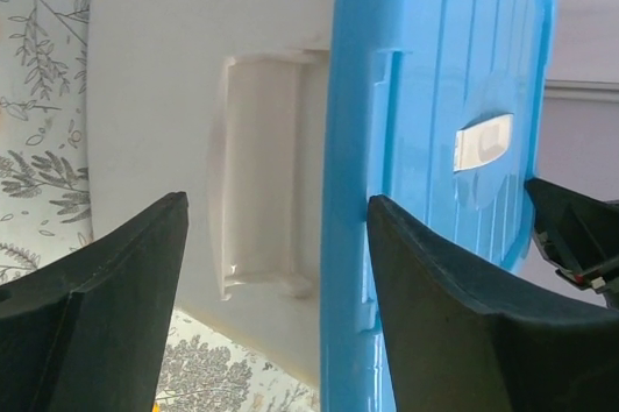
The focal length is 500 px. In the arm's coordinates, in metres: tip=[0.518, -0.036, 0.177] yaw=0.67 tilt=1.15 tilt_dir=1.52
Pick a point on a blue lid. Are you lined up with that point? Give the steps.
Blue lid: at (445, 7)
Going straight down, the gripper lands at: (0, 153)
Offset right in the image ≈ 0.083 m
Offset up in the image ≈ 0.064 m
Image right, in the arm's axes = (cos(yaw), sin(yaw)) = (cos(0.67), sin(0.67)) = (0.784, 0.621)
Image up, in the arm's axes = (-sin(yaw), cos(yaw)) = (-0.621, 0.784)
Move = offset right × image right + offset up × image up = 0.083 × (0.784, 0.621) + 0.064 × (-0.621, 0.784) = (0.025, 0.102) m
New position = tip + move = (0.518, -0.036) + (0.025, 0.102) = (0.543, 0.066) m
Length of the move = √(0.025² + 0.102²) = 0.105 m
Lined up (within 0.02 m)? 0.105 ≥ 0.02, so no
